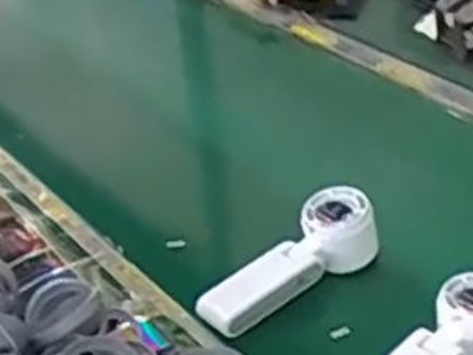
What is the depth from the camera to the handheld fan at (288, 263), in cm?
82.7
